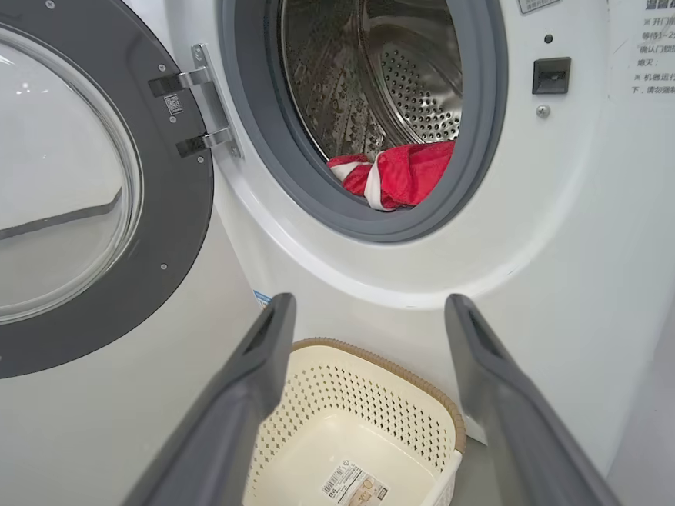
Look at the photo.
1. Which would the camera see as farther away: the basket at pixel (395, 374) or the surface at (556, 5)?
The basket at pixel (395, 374)
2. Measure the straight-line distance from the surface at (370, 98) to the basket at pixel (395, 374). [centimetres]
47.0 centimetres
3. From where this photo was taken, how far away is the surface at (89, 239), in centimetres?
46.3 centimetres
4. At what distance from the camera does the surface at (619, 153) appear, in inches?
8.5 inches
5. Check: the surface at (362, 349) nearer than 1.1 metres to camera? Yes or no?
Yes
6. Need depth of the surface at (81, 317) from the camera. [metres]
0.469 metres
